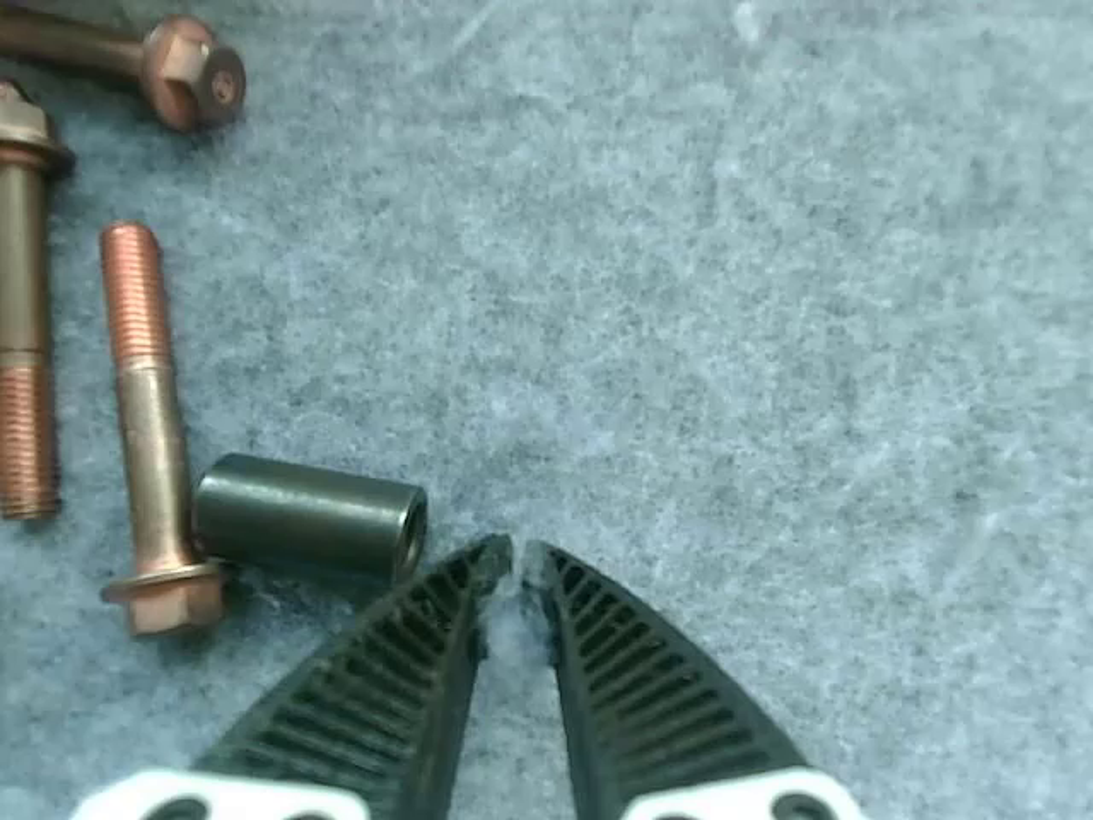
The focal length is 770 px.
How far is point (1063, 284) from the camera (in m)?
0.143
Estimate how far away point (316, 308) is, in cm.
14.4
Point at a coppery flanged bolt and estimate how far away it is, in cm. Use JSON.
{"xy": [173, 590], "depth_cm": 12.6}
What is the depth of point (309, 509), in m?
0.122
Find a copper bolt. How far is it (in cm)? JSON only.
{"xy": [31, 154], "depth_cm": 13.7}
